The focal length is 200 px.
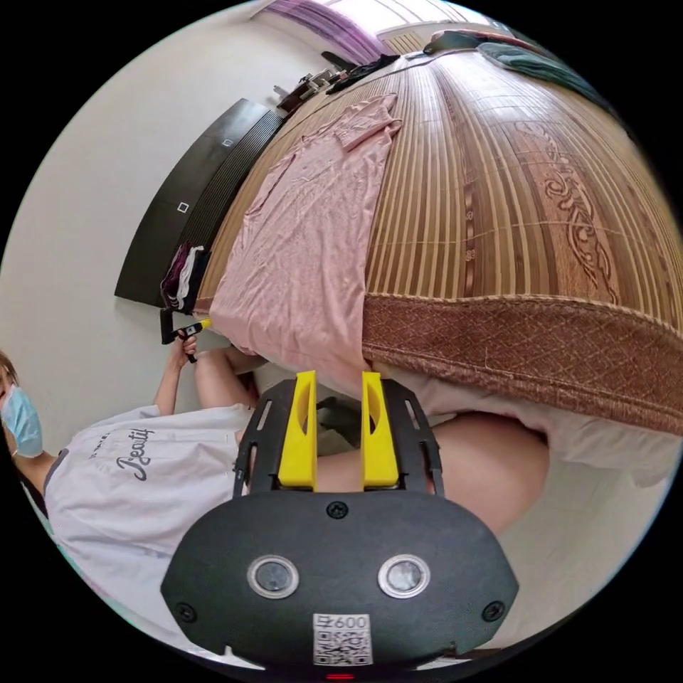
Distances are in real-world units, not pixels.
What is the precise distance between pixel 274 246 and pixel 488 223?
44.1cm

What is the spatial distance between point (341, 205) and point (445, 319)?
279 millimetres

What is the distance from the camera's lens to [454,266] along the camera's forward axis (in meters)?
0.181

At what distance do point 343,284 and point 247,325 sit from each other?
0.948 ft

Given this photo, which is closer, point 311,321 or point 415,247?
point 415,247

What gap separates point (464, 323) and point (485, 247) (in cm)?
8.0

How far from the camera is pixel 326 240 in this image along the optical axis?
309mm

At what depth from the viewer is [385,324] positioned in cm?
21.5

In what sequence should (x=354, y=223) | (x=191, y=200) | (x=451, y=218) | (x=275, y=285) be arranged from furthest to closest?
(x=191, y=200) > (x=275, y=285) > (x=354, y=223) > (x=451, y=218)

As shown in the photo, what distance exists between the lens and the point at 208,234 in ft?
3.792

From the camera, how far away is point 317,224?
34.2 centimetres

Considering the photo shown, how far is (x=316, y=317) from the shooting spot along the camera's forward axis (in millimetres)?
283

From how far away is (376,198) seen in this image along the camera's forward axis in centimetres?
25.6

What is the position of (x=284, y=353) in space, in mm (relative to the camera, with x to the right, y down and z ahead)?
(-100, 4, 340)

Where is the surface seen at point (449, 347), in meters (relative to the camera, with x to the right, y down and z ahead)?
(0.101, -0.004, 0.174)

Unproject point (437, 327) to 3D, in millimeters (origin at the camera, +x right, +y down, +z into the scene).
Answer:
(94, -24, 184)

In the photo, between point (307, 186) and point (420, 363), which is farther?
point (307, 186)

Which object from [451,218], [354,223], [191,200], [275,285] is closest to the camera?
[451,218]

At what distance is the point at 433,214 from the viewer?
0.201 m

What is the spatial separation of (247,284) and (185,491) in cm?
48.6

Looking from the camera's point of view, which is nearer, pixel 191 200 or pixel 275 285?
pixel 275 285

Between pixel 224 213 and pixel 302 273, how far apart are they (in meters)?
1.496

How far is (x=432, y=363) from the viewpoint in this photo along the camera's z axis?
0.598 feet
